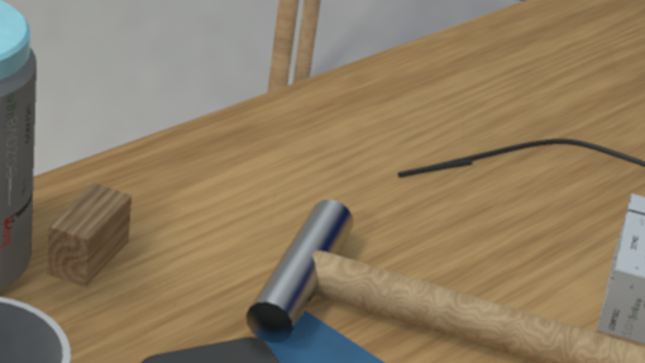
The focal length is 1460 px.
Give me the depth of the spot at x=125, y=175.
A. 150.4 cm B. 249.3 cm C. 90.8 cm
C. 90.8 cm

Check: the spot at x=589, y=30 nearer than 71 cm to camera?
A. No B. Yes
A. No

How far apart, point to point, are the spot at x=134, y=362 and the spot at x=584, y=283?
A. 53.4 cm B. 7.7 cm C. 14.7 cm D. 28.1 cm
D. 28.1 cm

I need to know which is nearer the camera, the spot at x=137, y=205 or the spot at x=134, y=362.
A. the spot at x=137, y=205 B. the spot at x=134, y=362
B. the spot at x=134, y=362

